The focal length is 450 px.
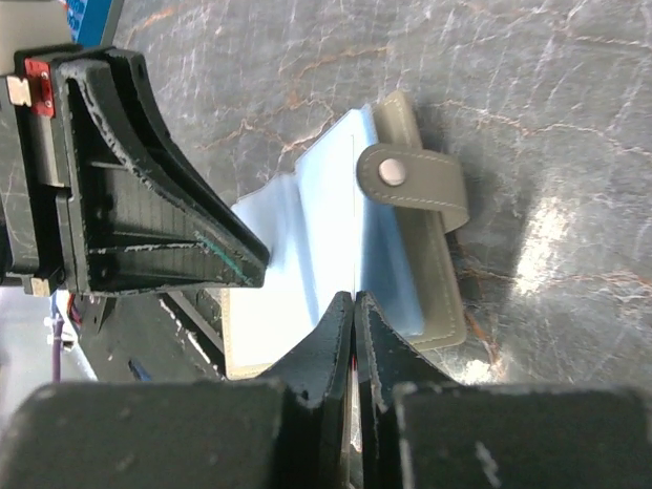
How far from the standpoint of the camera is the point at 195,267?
22.2cm

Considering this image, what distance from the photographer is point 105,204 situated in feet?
0.666

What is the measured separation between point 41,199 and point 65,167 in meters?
0.019

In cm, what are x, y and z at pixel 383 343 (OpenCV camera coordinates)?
(1.3, 2.1, 9.6)

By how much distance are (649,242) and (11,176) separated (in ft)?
0.744

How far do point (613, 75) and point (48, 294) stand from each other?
232mm

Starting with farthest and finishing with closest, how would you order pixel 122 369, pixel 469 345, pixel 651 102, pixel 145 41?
1. pixel 145 41
2. pixel 122 369
3. pixel 469 345
4. pixel 651 102

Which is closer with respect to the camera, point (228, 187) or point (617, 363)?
point (617, 363)

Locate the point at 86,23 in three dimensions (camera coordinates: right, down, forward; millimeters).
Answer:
(-222, -206, 439)

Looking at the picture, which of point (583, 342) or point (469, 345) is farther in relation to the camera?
point (469, 345)

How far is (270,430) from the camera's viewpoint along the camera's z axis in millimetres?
32

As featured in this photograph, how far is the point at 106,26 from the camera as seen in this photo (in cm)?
44.7

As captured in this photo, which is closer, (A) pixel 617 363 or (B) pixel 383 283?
(A) pixel 617 363

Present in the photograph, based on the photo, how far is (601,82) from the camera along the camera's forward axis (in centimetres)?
14.4

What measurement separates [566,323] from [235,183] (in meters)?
0.209

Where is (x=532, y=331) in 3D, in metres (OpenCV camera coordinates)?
(0.073, 0.031, 0.155)

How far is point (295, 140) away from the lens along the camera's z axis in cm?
25.3

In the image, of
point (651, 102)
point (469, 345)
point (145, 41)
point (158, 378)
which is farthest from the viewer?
point (145, 41)

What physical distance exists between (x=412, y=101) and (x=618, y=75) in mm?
82

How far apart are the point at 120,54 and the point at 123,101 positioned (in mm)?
21

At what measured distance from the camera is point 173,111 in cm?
35.6

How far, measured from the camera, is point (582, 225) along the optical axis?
14.6cm

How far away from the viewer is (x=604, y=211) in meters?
0.141
